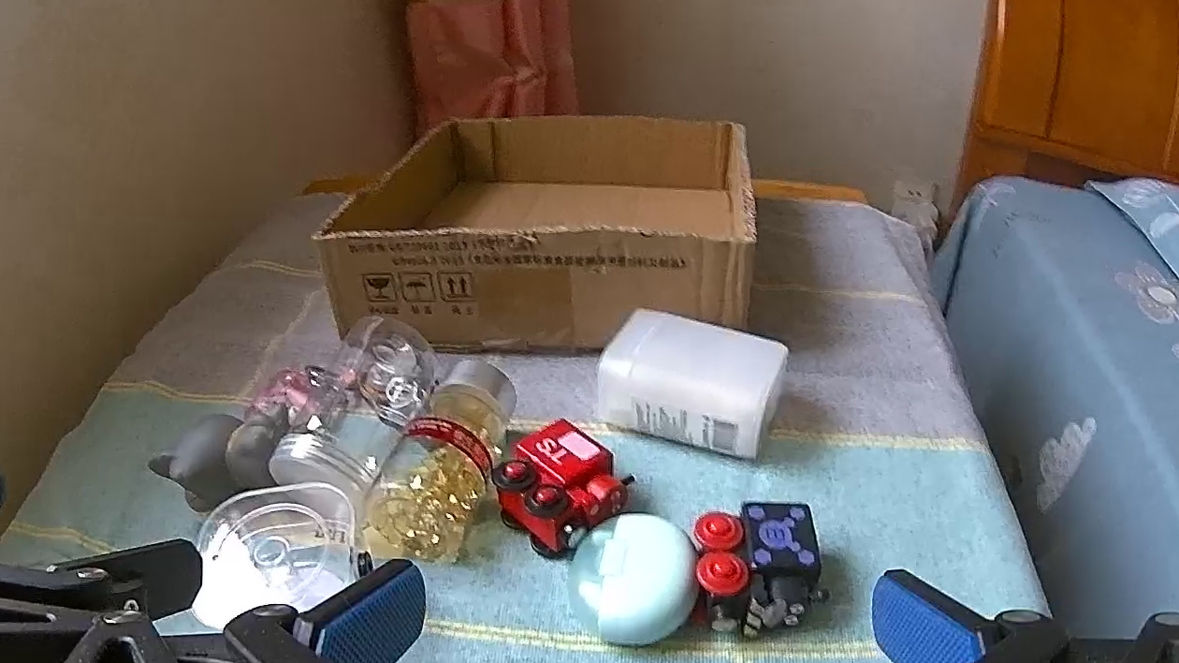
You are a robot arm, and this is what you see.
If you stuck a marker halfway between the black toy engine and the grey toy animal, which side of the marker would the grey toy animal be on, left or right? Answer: Left
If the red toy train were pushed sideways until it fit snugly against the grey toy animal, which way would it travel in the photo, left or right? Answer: Left
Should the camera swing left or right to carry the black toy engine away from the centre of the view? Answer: Left
